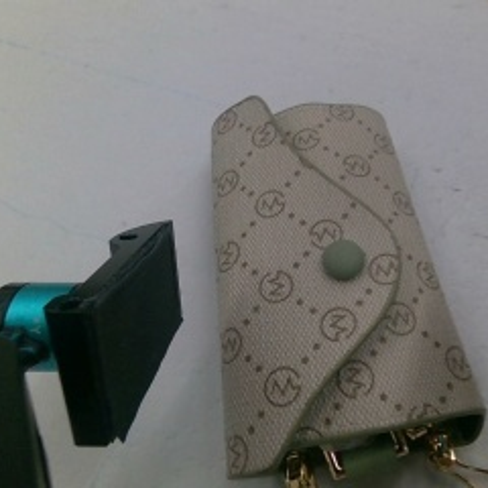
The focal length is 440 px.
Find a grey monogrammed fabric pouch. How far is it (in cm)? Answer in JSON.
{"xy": [346, 371], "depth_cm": 10.3}
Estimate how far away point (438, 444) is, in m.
0.107
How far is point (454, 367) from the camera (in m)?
0.109
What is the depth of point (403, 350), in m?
0.106
